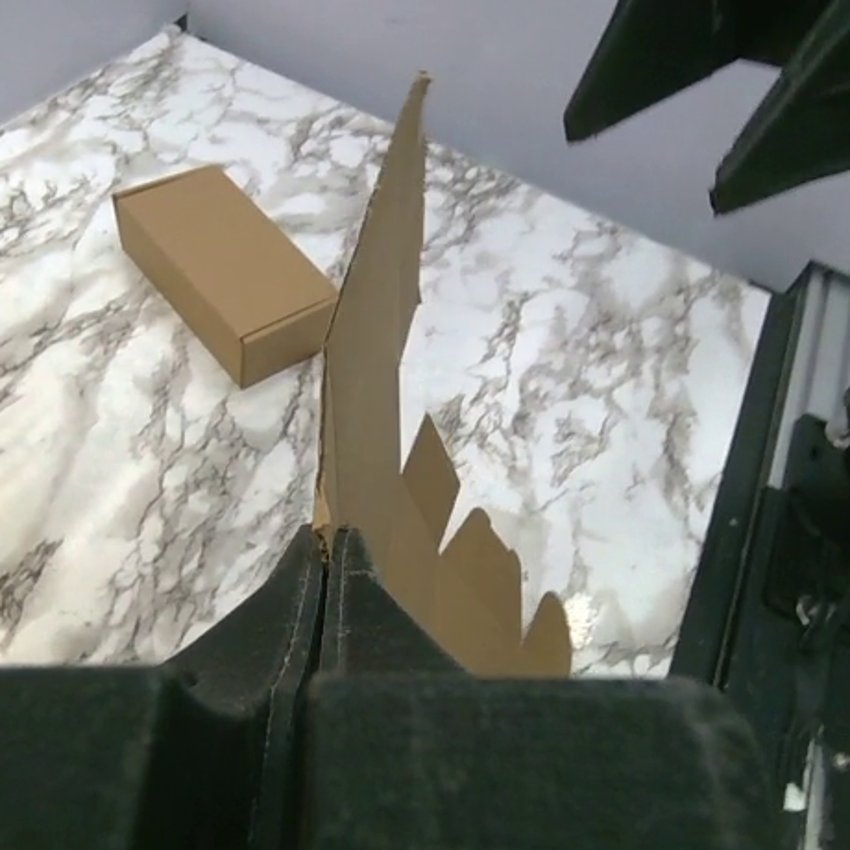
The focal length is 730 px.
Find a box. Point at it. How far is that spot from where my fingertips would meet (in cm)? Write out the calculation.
Where the fingertips would meet: pixel (332, 543), depth ≈ 14.9 cm
Box: pixel (244, 291), depth ≈ 52.3 cm
Forward = object depth − fingertip depth = 52.3 − 14.9 = 37.4 cm
Right of the fingertips ≈ -7.9 cm
Down from the fingertips ≈ -13.5 cm
Total distance = √(forward² + right² + down²) = √(37.4² + (-7.9)² + (-13.5)²) = 40.5 cm
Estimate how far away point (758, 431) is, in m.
0.593
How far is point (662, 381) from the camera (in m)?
0.610
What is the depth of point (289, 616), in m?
0.096
